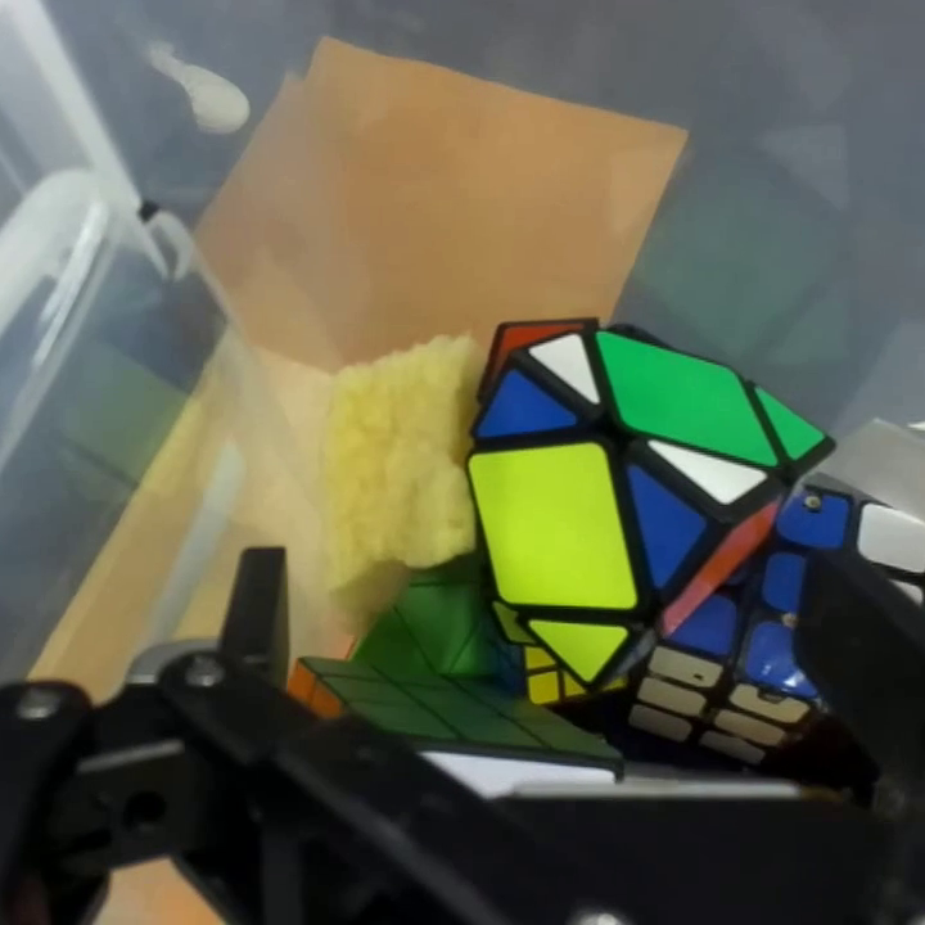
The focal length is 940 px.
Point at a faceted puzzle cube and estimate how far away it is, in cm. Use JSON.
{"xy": [641, 454], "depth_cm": 17.6}
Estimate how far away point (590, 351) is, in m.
0.198
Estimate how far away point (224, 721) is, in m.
0.105
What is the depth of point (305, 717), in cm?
10.3
